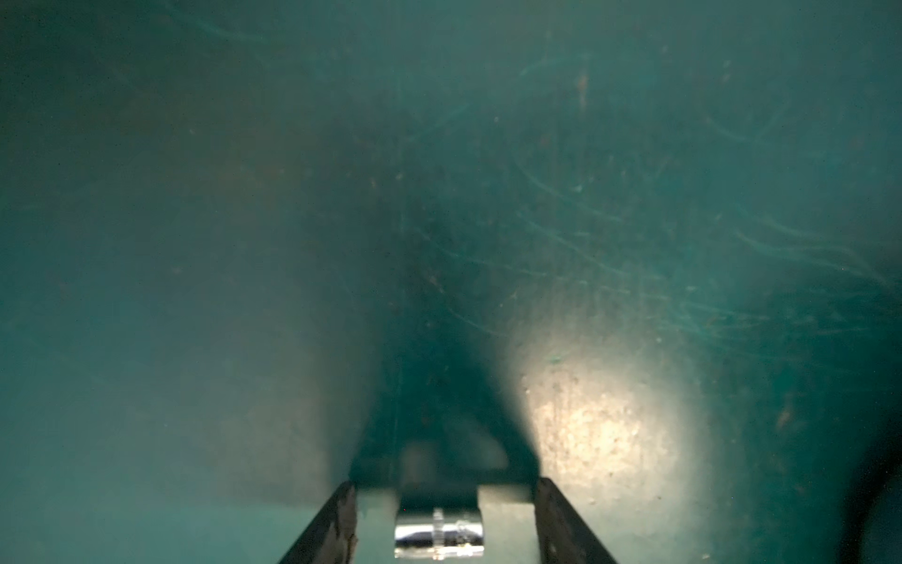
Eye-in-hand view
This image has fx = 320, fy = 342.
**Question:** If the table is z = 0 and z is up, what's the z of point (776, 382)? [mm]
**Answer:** Its height is 0 mm.

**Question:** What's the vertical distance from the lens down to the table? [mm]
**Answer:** The camera is at 76 mm.

